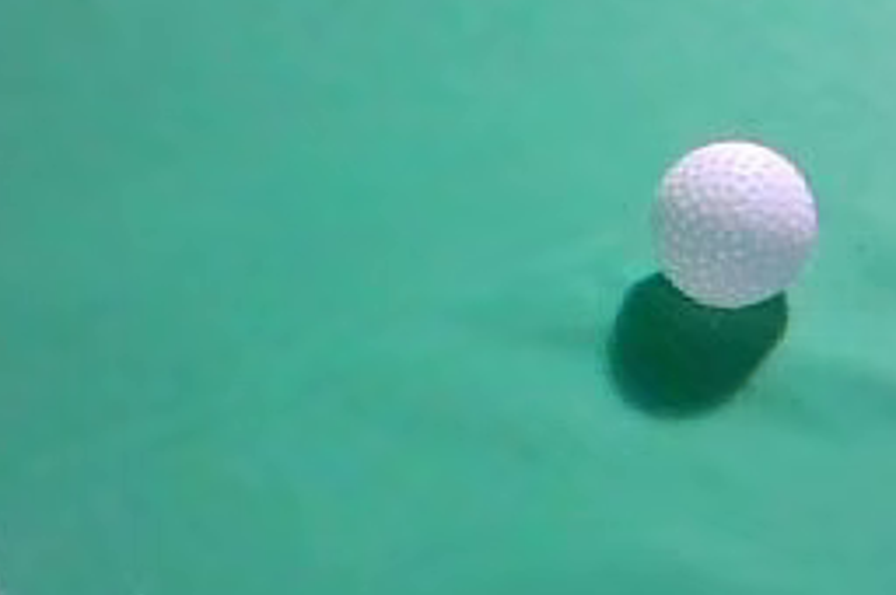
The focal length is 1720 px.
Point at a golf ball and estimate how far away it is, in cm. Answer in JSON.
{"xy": [740, 225], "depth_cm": 40.2}
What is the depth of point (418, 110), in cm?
49.4
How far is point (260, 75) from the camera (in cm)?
51.4
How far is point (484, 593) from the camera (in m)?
0.386
